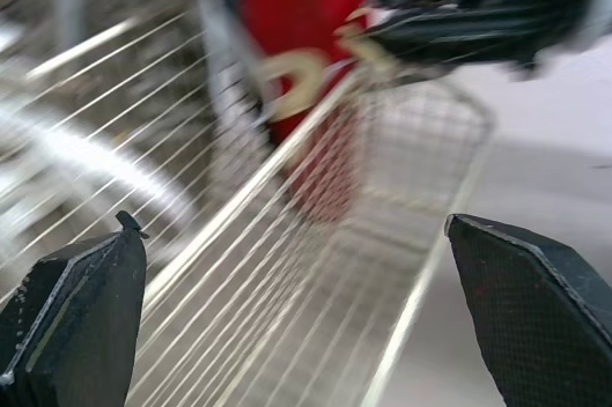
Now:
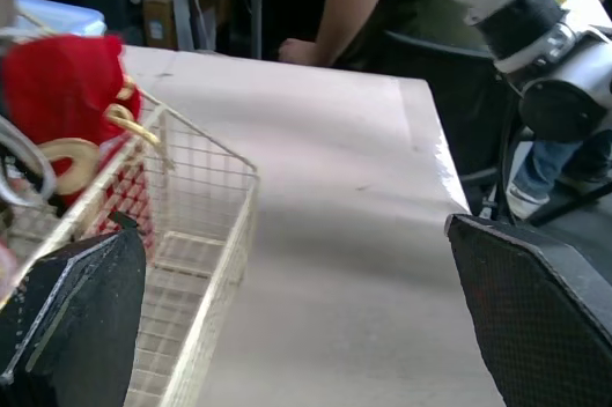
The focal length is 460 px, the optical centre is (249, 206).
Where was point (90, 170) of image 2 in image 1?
[311, 96]
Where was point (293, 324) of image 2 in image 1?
hidden
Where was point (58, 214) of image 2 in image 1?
[269, 147]
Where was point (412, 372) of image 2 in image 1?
out of view
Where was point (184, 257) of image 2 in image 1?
[378, 218]
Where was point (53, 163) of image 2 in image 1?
[274, 87]
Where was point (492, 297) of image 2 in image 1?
on the gripper
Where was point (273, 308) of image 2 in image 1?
hidden
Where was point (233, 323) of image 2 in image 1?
[434, 297]
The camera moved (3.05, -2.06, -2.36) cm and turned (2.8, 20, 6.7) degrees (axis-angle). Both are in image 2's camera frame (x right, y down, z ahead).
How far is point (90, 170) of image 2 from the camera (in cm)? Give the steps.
In image 1: (311, 96)
Lens distortion: small
Without the rotation = (311, 96) rotated by (-2.8, -20, -6.7) degrees = (137, 121)
Parallax in y = 121 − 170 = -49 px
Pixels from centre = 121 − 206 = -85 px
Depth = (focal length × move down − pixels from centre × move ahead) ÷ parallax = (460 × (-2.06) − (-85) × (-2.36)) ÷ (-49) = (-947.6 − 200.6) ÷ (-49) = -1148.2 ÷ (-49) = 23.4 cm
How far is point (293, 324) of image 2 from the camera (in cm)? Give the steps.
In image 1: hidden, so can't triangulate
Depth ≈ 33.4 cm
